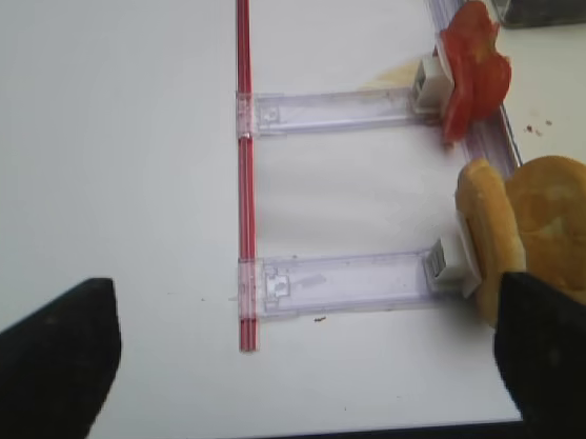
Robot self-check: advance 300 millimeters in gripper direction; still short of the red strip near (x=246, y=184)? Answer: No
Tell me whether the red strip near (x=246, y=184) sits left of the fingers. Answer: Yes
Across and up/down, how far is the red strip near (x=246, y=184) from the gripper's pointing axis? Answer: Left by 41 millimeters / down by 59 millimeters
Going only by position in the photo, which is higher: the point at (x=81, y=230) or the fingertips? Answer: The point at (x=81, y=230)
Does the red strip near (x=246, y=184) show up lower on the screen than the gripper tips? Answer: No
